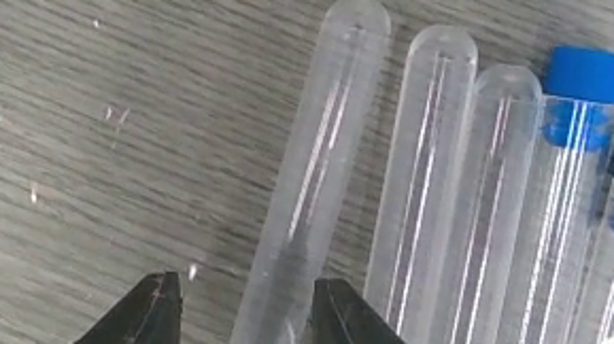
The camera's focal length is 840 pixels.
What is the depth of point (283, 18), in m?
0.155
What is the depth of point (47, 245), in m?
0.166
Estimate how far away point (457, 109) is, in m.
0.148
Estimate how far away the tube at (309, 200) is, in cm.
16.5
